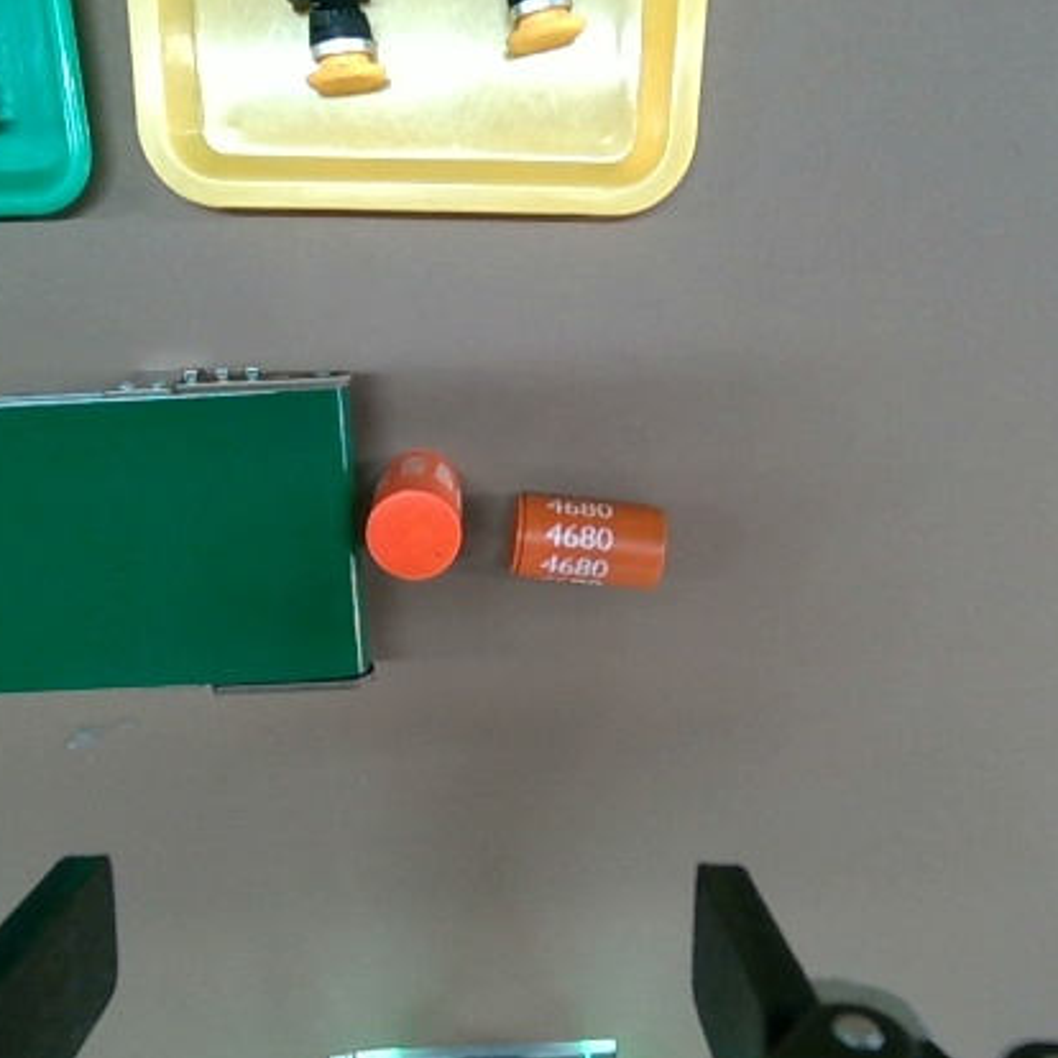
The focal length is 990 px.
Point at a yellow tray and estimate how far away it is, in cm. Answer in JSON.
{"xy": [578, 129], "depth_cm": 49.6}
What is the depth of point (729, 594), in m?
0.577
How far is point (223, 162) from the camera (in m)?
0.486
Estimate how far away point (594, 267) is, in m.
0.516
